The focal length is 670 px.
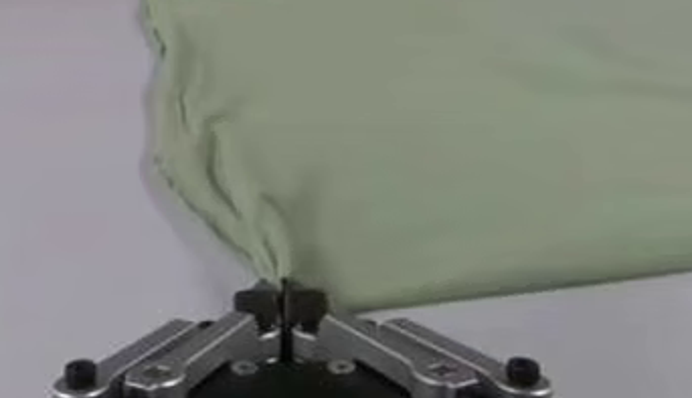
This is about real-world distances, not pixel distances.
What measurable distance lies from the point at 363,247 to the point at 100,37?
240mm

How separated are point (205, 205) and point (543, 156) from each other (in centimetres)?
16.0

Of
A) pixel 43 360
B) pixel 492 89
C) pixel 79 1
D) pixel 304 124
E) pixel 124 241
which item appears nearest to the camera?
pixel 43 360

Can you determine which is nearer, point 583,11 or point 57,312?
point 57,312

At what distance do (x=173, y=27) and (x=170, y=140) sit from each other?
0.138 m

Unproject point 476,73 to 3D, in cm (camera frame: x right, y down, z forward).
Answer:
(7.4, -7.3, 39.6)

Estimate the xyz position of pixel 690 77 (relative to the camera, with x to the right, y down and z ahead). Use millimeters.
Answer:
(196, -71, 410)

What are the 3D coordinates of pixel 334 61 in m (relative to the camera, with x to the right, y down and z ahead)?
(-0.007, -0.082, 0.394)

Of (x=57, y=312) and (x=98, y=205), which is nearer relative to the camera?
(x=57, y=312)

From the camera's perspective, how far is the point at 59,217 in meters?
0.258

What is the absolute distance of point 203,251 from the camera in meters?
0.252

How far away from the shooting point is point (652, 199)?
0.302 m

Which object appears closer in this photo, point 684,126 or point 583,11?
point 684,126

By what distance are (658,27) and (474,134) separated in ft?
0.707

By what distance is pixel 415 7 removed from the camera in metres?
0.474

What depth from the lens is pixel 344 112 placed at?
34.5cm

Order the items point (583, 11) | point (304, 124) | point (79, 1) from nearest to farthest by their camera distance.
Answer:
point (304, 124) → point (79, 1) → point (583, 11)

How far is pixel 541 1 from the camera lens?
0.500 m

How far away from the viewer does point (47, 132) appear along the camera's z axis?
30.6cm

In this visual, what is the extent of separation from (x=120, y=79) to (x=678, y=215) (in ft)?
0.904

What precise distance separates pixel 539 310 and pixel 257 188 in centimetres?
11.7

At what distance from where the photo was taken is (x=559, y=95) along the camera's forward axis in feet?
1.243

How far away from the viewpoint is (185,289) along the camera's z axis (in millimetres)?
235
